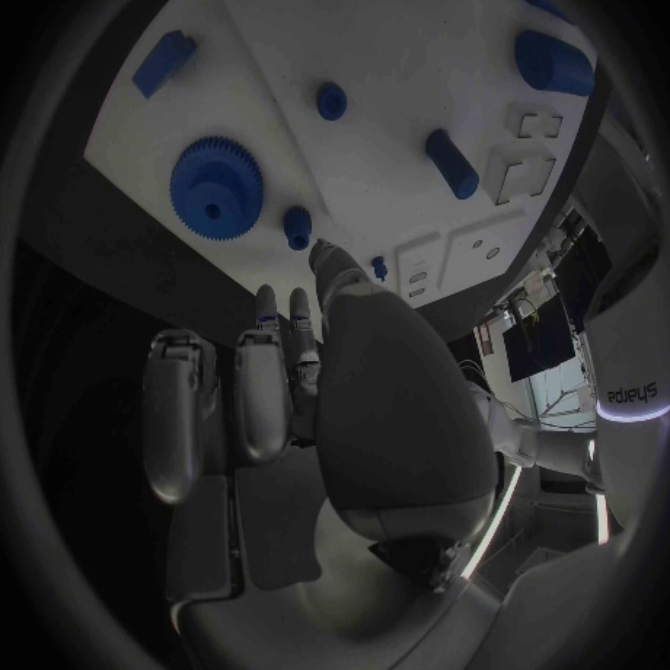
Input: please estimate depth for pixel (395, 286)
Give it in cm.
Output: 25.8 centimeters
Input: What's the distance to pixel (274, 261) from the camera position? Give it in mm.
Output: 176 millimeters
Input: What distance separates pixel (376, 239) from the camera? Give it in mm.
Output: 179 millimeters
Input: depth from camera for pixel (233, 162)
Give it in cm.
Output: 8.5 centimeters
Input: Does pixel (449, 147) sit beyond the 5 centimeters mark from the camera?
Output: Yes
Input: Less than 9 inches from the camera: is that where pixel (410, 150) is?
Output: Yes
